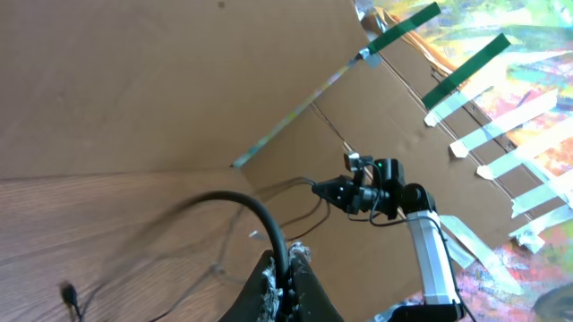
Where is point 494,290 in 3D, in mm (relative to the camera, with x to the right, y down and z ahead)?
(690, 429, 958)

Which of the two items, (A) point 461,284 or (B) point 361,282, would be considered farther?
(B) point 361,282

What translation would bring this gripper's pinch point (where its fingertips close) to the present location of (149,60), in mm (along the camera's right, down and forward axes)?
(-261, -226, 453)

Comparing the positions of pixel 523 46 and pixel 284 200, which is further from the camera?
pixel 284 200

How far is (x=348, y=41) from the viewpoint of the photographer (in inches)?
38.33

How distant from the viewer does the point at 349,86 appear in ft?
3.747

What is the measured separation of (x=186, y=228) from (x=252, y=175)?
0.517 meters

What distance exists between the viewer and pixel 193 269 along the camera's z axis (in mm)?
761

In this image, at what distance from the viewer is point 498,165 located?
3.101 feet

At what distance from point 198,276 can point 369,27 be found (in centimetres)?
103.9

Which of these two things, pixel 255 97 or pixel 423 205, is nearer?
pixel 423 205

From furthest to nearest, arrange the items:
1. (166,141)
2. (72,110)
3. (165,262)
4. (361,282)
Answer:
(361,282) → (166,141) → (165,262) → (72,110)

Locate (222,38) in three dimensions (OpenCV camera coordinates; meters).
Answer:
(-0.138, -0.262, 0.616)

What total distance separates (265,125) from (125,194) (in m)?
0.558

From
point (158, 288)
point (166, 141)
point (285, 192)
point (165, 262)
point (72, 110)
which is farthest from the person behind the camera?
point (285, 192)

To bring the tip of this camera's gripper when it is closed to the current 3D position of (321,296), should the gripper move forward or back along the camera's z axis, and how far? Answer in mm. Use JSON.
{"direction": "back", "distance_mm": 31}

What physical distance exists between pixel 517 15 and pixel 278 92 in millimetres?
796

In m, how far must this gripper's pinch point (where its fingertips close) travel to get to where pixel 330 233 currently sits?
1.122

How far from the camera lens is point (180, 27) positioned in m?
0.532

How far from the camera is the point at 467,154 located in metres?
0.979

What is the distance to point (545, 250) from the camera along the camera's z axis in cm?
90.2

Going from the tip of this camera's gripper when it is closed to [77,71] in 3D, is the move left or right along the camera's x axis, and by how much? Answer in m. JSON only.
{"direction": "left", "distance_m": 0.349}

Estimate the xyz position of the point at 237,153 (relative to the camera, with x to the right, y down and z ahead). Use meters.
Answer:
(-0.206, -0.033, 1.211)

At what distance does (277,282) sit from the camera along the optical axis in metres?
0.080

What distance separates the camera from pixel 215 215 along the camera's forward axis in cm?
98.0

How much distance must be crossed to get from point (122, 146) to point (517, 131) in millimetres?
1161

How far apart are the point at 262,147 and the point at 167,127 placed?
22.77 inches
